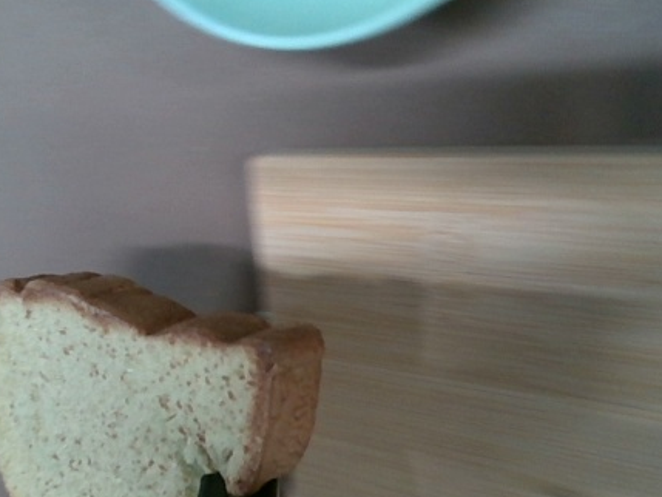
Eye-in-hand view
> i need the depth for the spot at x=580, y=494
The estimated depth of the spot at x=580, y=494 from the camera is 18.9cm.
> Find which of the slice near x=130, y=417 and the spot at x=401, y=179 lies farther from the camera.
Of the slice near x=130, y=417 and the spot at x=401, y=179, the one with the larger depth is the spot at x=401, y=179.
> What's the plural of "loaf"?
loaves
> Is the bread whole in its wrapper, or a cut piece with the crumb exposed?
cut piece, crumb exposed
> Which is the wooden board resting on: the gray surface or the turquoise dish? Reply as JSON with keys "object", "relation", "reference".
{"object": "wooden board", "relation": "on", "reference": "gray surface"}
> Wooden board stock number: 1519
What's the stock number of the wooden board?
The wooden board's stock number is 1519.
> Please report the distance between the lens and the spot at x=334, y=252.
From where the picture was taken, the spot at x=334, y=252 is about 20.5cm away.
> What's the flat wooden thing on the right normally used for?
It's normally used as a surface for cutting or serving food.
